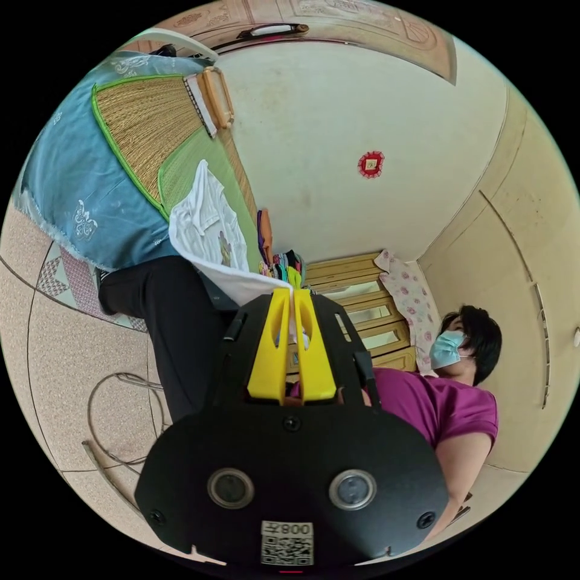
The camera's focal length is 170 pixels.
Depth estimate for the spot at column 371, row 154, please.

1256 millimeters

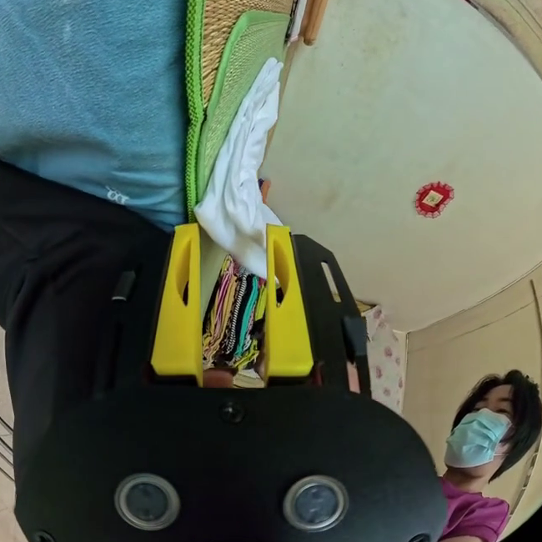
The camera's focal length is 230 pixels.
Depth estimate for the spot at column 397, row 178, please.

1461 millimeters

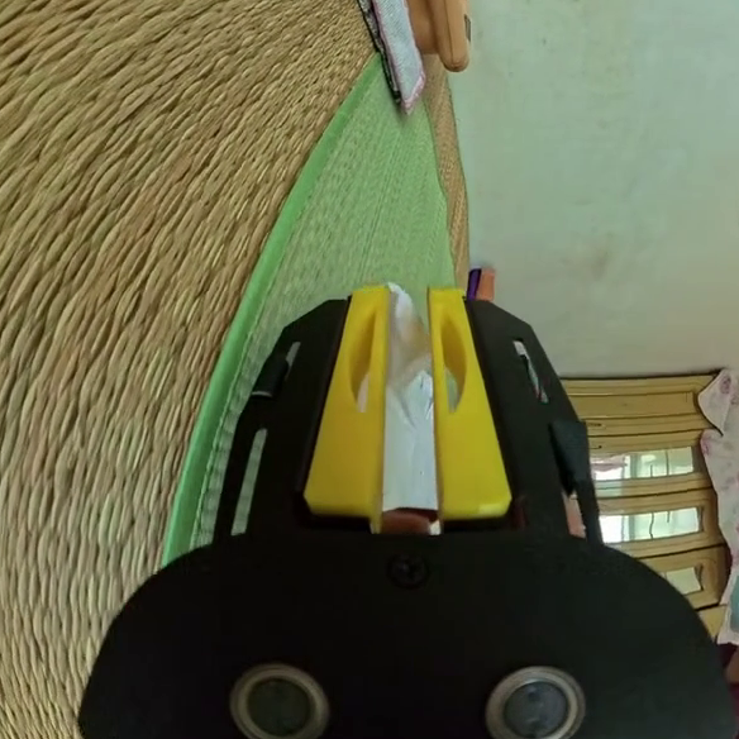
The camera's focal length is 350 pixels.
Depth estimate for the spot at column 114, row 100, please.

83 millimeters

